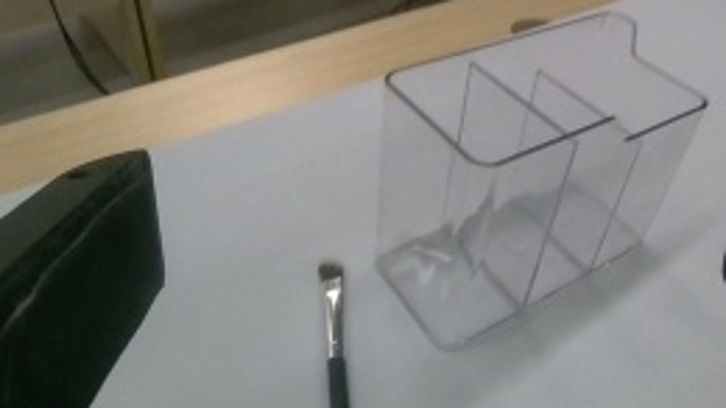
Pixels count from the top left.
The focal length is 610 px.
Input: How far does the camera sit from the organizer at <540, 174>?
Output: The distance between the lens and the organizer at <540, 174> is 202 millimeters.
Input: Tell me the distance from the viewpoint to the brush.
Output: From the lens, the brush is about 233 millimeters away.
